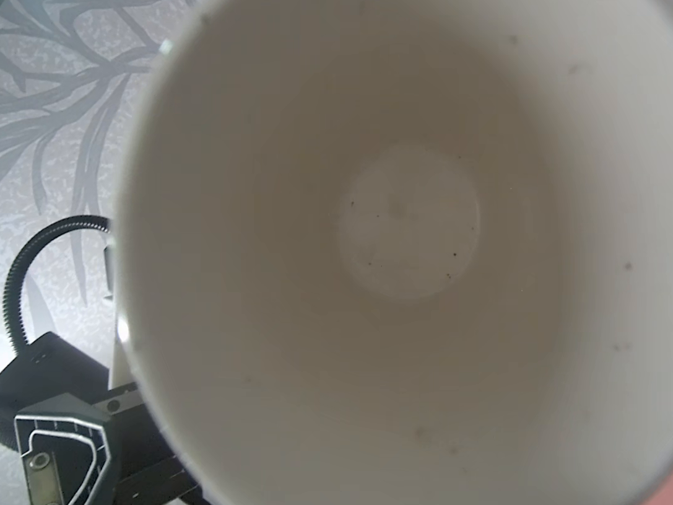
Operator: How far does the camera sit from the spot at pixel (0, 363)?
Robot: approx. 0.790 meters
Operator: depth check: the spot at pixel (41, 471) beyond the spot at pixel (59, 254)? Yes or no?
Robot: no
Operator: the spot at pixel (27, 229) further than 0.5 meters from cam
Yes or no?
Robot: yes
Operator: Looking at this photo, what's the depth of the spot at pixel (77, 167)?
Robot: approx. 0.787 meters
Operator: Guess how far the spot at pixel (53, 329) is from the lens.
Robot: approx. 0.792 meters
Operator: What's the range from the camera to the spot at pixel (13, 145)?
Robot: approx. 0.784 meters
